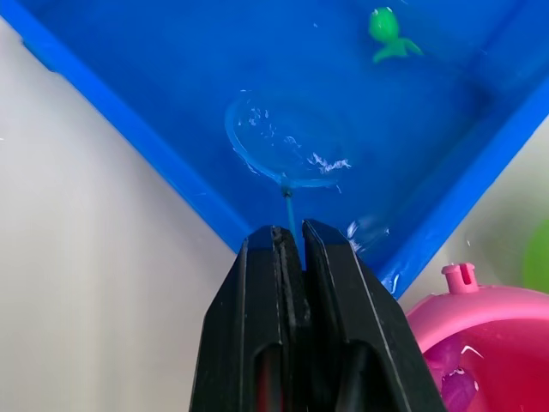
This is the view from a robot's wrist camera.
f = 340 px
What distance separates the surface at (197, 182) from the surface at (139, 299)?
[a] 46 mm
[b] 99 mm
[b]
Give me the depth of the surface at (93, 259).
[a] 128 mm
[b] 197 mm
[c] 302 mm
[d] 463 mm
[b]
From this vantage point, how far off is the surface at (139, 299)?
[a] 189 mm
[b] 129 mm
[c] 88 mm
[a]
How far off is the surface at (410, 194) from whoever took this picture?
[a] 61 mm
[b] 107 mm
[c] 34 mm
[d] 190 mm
[d]
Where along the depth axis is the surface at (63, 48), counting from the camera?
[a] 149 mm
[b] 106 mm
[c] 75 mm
[a]
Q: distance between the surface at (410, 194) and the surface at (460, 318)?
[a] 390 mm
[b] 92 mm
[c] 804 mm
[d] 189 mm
[b]
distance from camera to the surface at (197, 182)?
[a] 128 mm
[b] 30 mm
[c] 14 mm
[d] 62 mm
[a]
